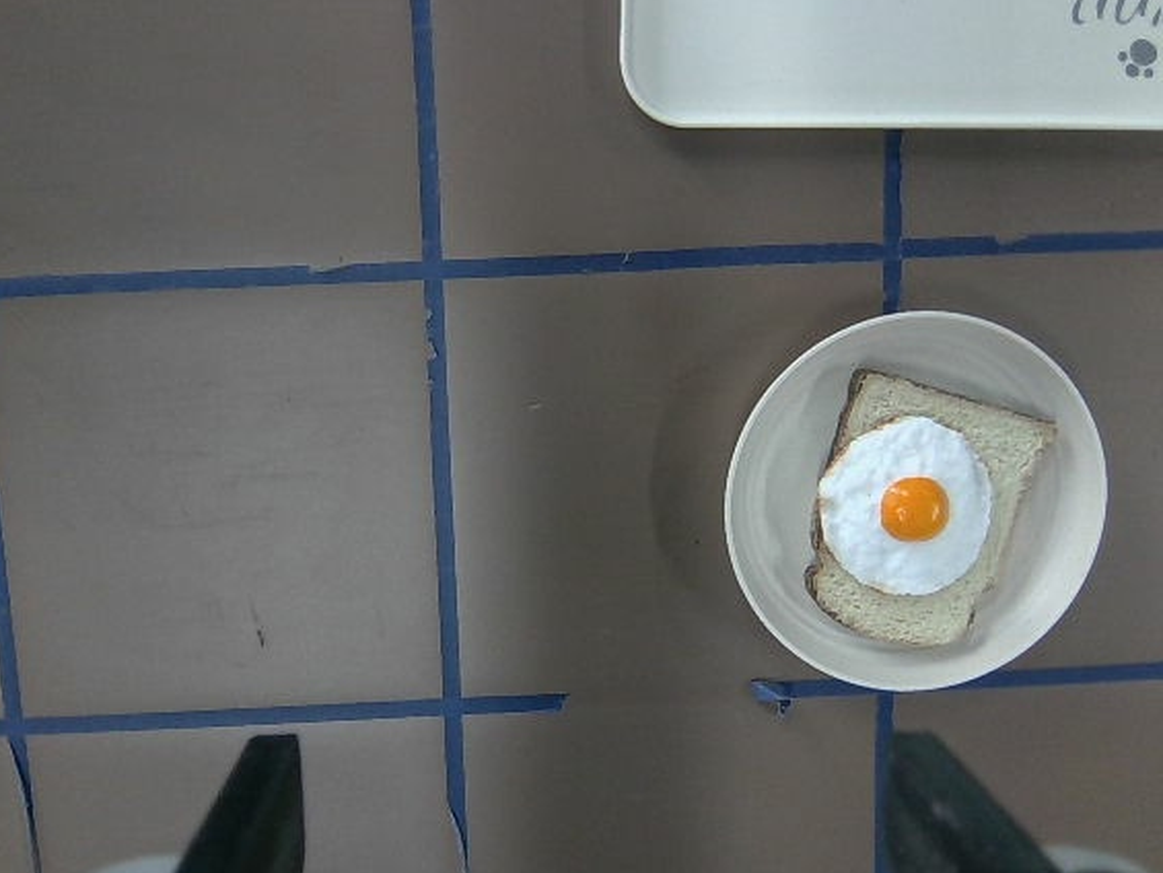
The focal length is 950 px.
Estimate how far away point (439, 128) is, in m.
0.489
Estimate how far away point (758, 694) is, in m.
0.530
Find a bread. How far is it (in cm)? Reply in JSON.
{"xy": [1009, 441], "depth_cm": 49.4}
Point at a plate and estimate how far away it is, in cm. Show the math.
Location: (954, 351)
Opposite edges: (778, 638), (1053, 363)
Apparent size = sqrt((1053 - 778)^2 + (638 - 363)^2) = 389 px
Physical size ≈ 19.8 cm
Depth = focal length * physical size / apparent size = 950 * 19.8 / 389 = 48.4 cm
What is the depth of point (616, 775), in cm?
53.5
